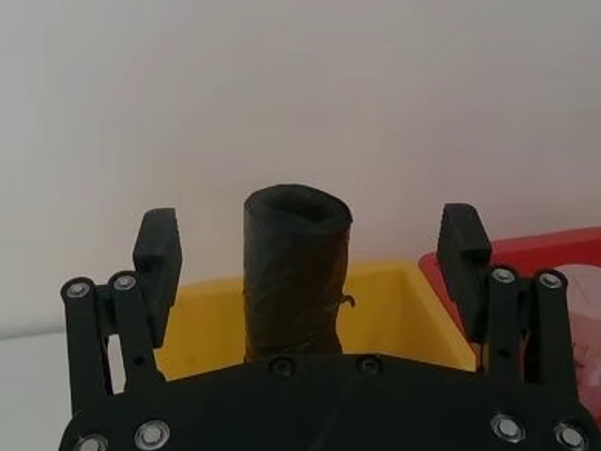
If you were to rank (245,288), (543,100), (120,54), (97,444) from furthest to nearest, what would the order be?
1. (543,100)
2. (120,54)
3. (245,288)
4. (97,444)

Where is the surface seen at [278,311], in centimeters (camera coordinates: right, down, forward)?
(-1.0, 3.8, 27.8)

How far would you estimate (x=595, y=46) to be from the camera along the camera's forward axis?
0.432 m

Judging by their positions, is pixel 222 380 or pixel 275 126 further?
pixel 275 126

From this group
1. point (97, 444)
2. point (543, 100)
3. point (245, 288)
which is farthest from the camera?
point (543, 100)

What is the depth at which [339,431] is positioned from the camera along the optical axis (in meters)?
0.107

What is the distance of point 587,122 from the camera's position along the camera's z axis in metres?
0.461

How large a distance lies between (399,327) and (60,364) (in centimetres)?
25.1

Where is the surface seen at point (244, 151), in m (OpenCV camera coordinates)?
(-0.039, -0.051, 0.415)

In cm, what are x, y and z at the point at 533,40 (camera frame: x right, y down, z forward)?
(16.4, -13.0, 41.8)

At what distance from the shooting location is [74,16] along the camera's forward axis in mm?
353

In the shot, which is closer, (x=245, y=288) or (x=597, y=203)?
(x=245, y=288)

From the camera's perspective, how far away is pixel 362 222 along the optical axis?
1.516 ft

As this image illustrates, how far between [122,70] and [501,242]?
11.20 inches

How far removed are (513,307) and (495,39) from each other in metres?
0.315

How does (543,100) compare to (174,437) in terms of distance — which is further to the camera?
(543,100)

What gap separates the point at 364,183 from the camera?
1.453ft

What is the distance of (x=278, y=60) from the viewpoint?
0.386m

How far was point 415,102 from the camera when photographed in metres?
0.417

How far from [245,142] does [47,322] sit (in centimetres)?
21.7

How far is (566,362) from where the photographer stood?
0.134 metres

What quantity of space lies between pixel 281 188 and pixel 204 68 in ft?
0.427

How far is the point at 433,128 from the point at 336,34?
10.0cm
